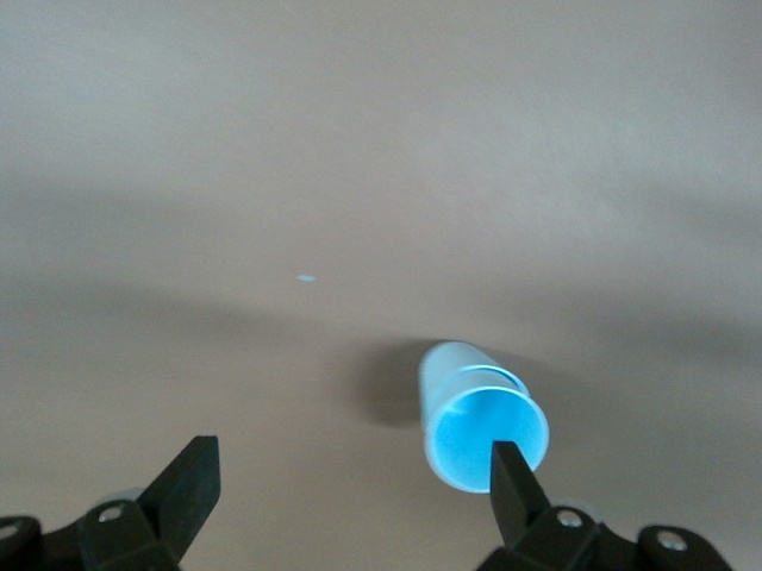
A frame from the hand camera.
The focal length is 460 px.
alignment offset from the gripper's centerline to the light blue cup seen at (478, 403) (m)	right: 0.087, then down: 0.050
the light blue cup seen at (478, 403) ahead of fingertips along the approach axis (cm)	21.2
